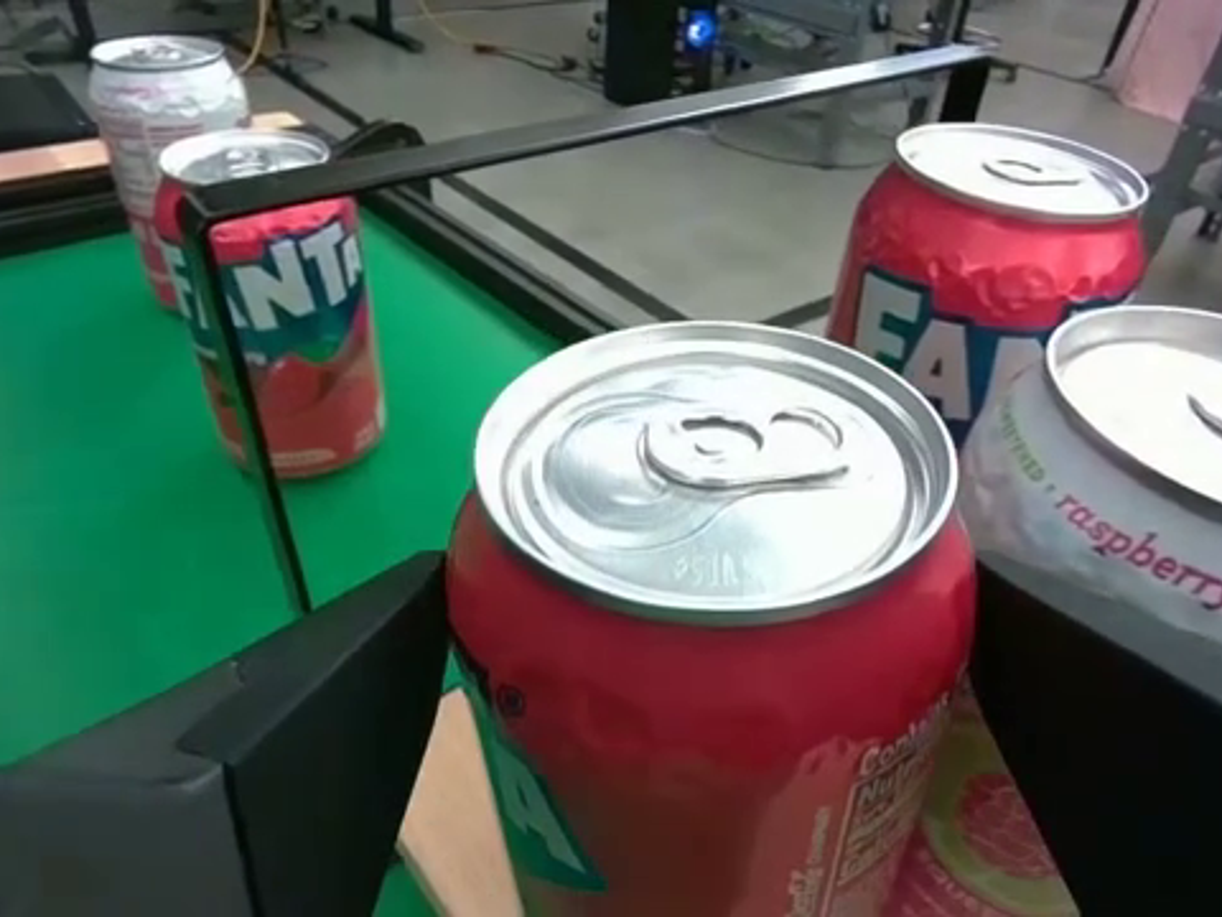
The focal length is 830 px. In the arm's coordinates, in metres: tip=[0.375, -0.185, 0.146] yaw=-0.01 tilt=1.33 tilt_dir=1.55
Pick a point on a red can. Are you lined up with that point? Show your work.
Red can: at (711, 635)
Spot straight below the gripper: (725, 592)
Gap right in the picture: about -0.005 m
Gap up in the picture: about -0.025 m
Picture right, in the arm's axes = (cos(yaw), sin(yaw)) = (cos(-0.01), sin(-0.01)) = (1.000, -0.010)
Picture up, in the arm's axes = (-sin(yaw), cos(yaw)) = (0.010, 1.000)
Move = gap right * picture right + gap up * picture up = -0.005 * (1.000, -0.010) + (-0.025) * (0.010, 1.000) = (-0.005, -0.025) m
Target = tip + move = (0.375, -0.185) + (-0.005, -0.025) = (0.370, -0.210) m
Distance to move = sqrt((-0.005)^2 + (-0.025)^2) = 0.025 m
Lined up (within 0.02 m)? 0.025 >= 0.02, so no
